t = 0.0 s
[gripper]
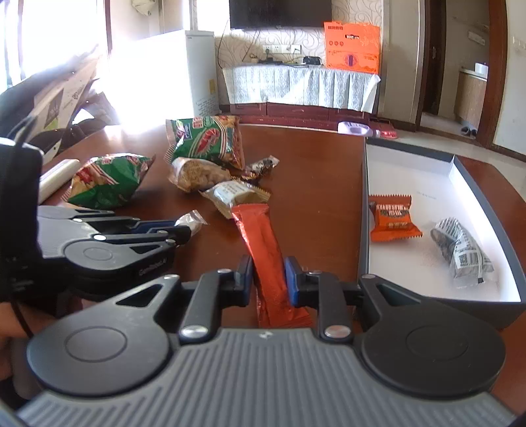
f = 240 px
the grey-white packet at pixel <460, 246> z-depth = 0.167 m
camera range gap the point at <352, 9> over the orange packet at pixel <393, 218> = 1.341 m
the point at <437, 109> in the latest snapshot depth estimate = 2.786 m
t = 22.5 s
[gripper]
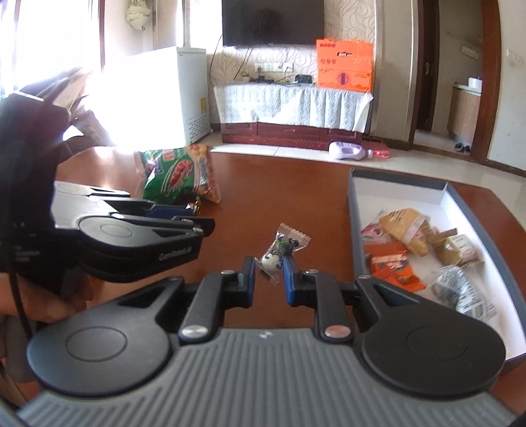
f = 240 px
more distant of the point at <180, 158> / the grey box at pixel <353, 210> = The point at <180, 158>
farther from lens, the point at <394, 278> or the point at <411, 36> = The point at <411, 36>
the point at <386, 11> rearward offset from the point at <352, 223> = 1.170 m
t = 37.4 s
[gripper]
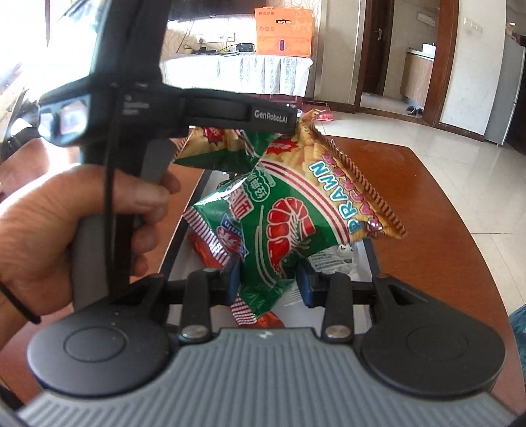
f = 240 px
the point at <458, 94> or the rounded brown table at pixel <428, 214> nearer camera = The rounded brown table at pixel <428, 214>
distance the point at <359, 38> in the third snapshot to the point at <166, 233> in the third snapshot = 2.286 m
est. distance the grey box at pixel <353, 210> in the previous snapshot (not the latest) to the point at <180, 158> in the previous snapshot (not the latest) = 0.244 m
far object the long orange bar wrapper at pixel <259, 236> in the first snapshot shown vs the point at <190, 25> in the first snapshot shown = The point at <190, 25> in the first snapshot shown
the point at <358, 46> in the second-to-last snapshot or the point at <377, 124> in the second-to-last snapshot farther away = The point at <377, 124> in the second-to-last snapshot
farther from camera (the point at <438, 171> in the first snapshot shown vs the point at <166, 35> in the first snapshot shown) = The point at <166, 35> in the first snapshot shown
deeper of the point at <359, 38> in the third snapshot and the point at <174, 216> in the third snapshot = The point at <359, 38> in the third snapshot
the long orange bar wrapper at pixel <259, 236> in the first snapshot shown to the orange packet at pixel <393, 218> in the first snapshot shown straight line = 0.162 m
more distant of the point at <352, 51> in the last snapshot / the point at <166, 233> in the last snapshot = The point at <352, 51> in the last snapshot
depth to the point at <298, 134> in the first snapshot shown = 0.501 m
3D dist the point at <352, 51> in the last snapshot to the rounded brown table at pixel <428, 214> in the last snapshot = 2.118 m
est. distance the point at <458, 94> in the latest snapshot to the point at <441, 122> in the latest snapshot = 0.411 m
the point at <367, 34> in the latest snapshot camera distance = 1.671 m
